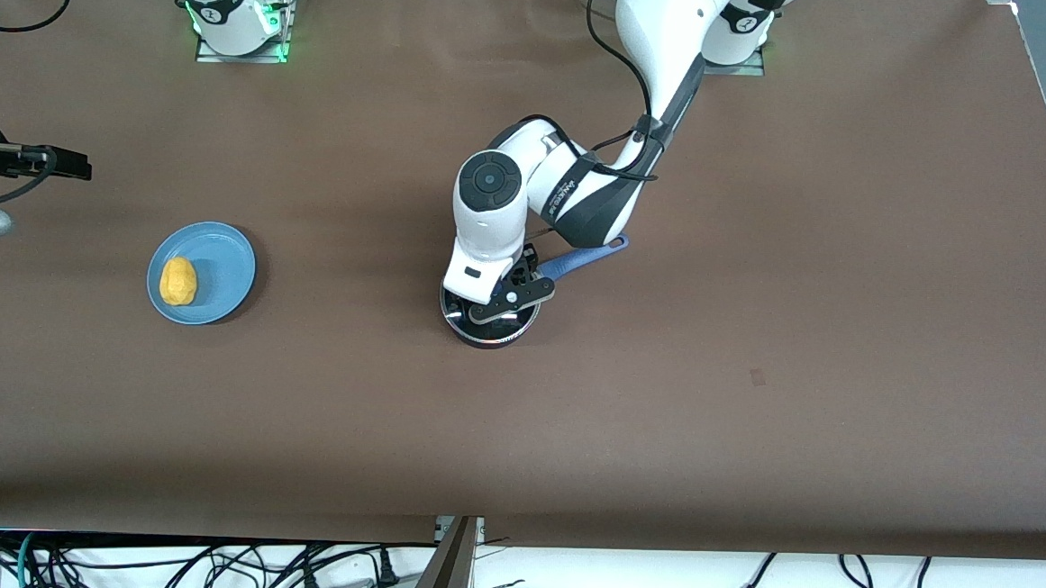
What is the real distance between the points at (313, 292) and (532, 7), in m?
0.76
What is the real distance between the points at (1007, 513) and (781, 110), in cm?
81.1
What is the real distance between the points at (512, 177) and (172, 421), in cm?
77.6
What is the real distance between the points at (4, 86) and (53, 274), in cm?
45.9
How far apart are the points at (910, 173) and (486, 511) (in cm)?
105.4
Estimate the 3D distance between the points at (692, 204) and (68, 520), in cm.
123.0
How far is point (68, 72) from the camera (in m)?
1.25
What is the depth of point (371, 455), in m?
1.00
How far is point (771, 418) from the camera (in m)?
1.02
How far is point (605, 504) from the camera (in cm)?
97.4
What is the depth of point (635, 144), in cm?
65.9
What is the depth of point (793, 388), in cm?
103.5
